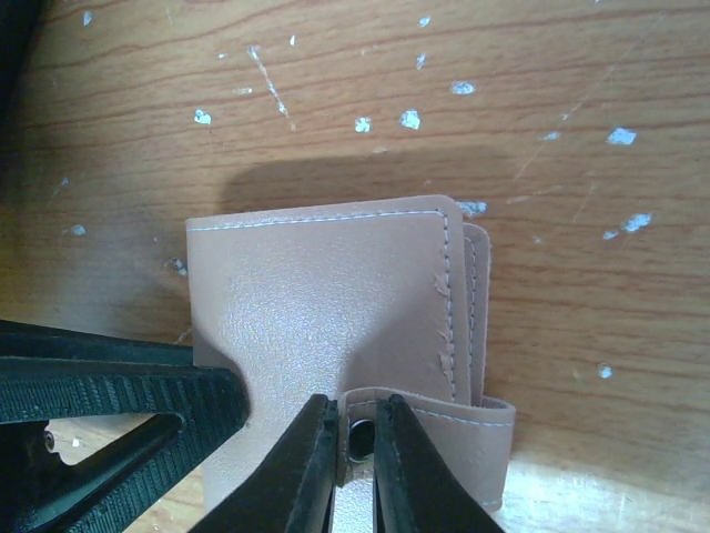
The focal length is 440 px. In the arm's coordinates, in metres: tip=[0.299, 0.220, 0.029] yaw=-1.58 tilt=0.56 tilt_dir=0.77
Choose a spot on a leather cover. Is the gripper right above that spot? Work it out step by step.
Leather cover: at (351, 302)
Spot straight below the gripper: (361, 412)
Gap right in the picture ≈ -0.003 m
Gap up in the picture ≈ 0.024 m
Picture right, in the arm's axes = (cos(yaw), sin(yaw)) = (cos(-1.58), sin(-1.58)) = (-0.009, -1.000)
Picture up, in the arm's axes = (-sin(yaw), cos(yaw)) = (1.000, -0.009)
Move = gap right × picture right + gap up × picture up = -0.003 × (-0.009, -1.000) + 0.024 × (1.000, -0.009) = (0.024, 0.003) m
Goal = tip + move = (0.299, 0.220) + (0.024, 0.003) = (0.323, 0.223) m
Distance to move = √(0.024² + 0.003²) = 0.024 m
Lined up (within 0.02 m)? 0.024 ≥ 0.02, so no
